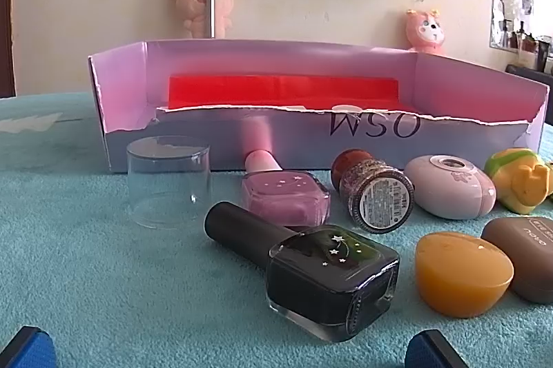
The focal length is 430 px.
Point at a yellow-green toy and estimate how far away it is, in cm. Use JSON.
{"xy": [520, 175], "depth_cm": 18.6}
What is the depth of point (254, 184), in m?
0.18
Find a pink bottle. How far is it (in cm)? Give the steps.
Location: (283, 197)
Opposite edges: (246, 175), (327, 216)
Span in the image = √((327 − 246)² + (216 − 175)²) = 91 px
True span ≈ 4.0 cm
Depth = focal length × true span ÷ span in the image = 430 × 4.0 ÷ 91 = 18.9 cm
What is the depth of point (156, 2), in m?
1.24
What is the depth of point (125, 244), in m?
0.17
